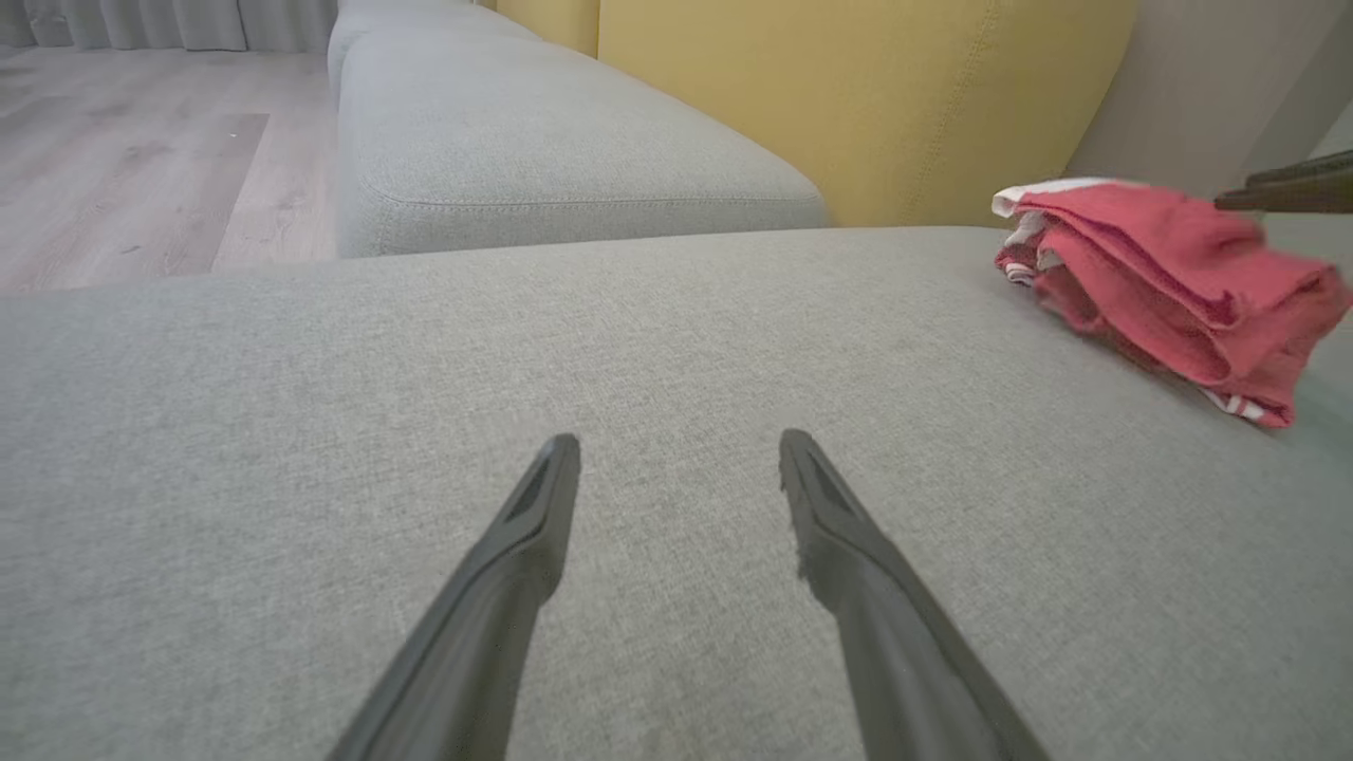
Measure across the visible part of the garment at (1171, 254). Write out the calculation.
Real span ≈ 9.1 cm
Opposite edges: (1121, 353), (1199, 200)
Apparent span = √((1199 − 1121)² + (353 − 200)²) = 172 px
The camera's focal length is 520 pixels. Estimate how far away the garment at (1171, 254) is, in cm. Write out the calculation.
Distance from the camera = focal length × real span / apparent span = 520 × 9.1 / 172 = 27.5 cm
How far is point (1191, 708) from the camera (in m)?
0.139
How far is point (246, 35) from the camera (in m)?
2.529
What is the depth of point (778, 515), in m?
0.164
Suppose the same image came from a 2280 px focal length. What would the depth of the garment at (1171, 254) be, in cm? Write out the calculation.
Distance from the camera = focal length × real span / apparent span = 2280 × 9.1 / 172 = 120.6 cm
